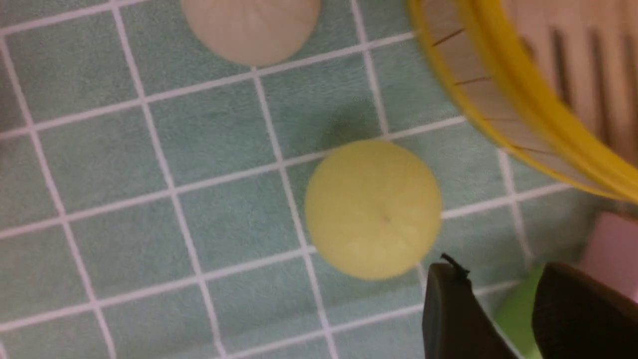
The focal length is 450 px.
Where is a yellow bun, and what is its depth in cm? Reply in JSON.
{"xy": [373, 196], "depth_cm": 17.2}
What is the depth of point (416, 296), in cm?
21.4
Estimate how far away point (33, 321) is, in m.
0.207
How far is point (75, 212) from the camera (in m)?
0.202
